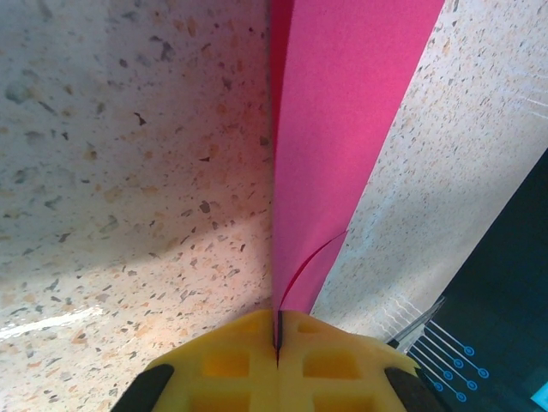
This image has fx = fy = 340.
pixel 546,136 camera distance = 0.429 m.
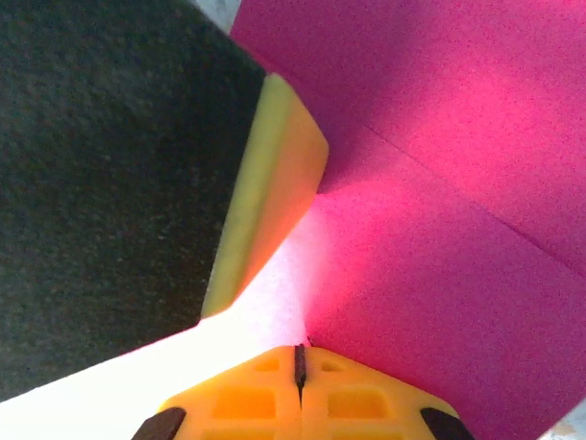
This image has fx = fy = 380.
pixel 355,325 camera distance = 0.083 m.
